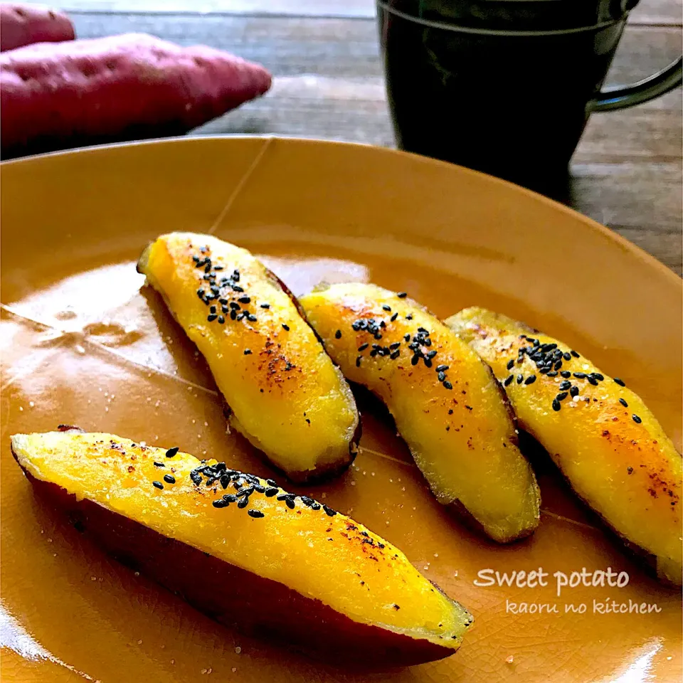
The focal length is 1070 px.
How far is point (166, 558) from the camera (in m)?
0.265
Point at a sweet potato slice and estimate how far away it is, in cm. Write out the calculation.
Pixel: (246, 548)
Edge pixels: (11, 441), (456, 644)
Size in pixels = sqrt((456 - 11)**2 + (644 - 441)**2) = 489 px
True size ~ 12.0 cm
Distance = focal length * true size / size in pixels = 1070 * 12.0 / 489 = 26.3 cm
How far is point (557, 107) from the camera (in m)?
0.365
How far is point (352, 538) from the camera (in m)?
0.263
